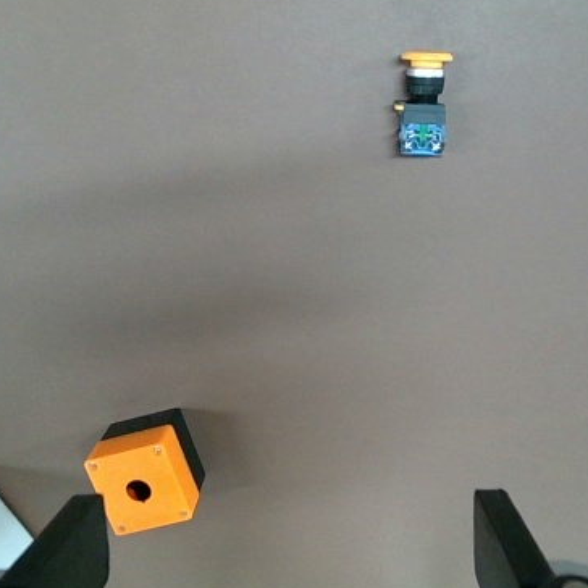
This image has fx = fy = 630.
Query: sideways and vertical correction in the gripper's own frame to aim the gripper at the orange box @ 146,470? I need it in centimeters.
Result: Aligning the claw with the orange box @ 146,470 in gripper coordinates takes 14.2 cm to the left and 14.6 cm down.
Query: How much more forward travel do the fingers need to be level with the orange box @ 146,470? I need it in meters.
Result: Approximately 0.348 m.
